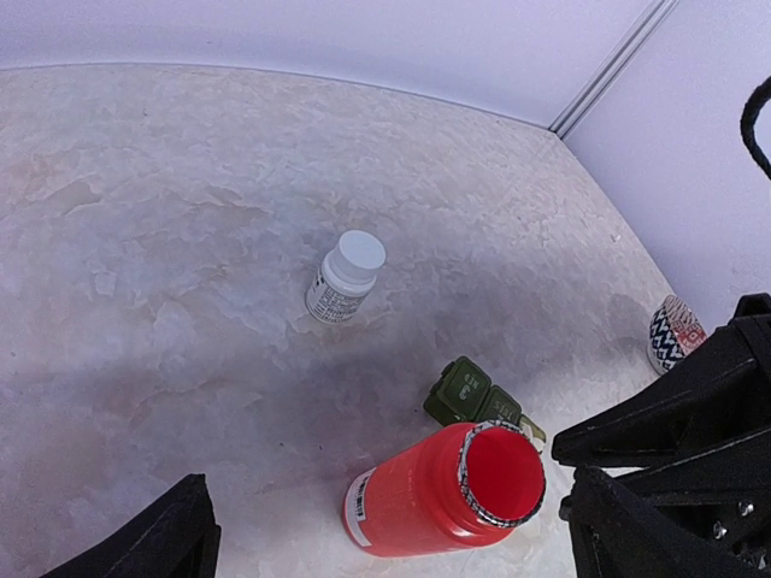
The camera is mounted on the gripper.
(1) If pixel size alone were used to judge real size, would that method overestimate or underestimate the small white bottle at pixel [346, 276] relative to the red pill bottle at pixel [455, 493]?
1. overestimate
2. underestimate
Solution: 2
(2) Of the statements the red pill bottle at pixel [455, 493] is nearer or the small white bottle at pixel [346, 276] is nearer, regarding closeness to the lens, which one holds?
1. the red pill bottle is nearer
2. the small white bottle is nearer
Solution: 1
(3) Treating the picture as a map oriented with north at the top, which is further south: the small white bottle at pixel [346, 276] or the red pill bottle at pixel [455, 493]?
1. the small white bottle
2. the red pill bottle
Solution: 2
(4) Taking image rows numbered from the top, is the row of the red pill bottle at pixel [455, 493] minus the row of the small white bottle at pixel [346, 276] positive or negative?
1. positive
2. negative
Solution: 1
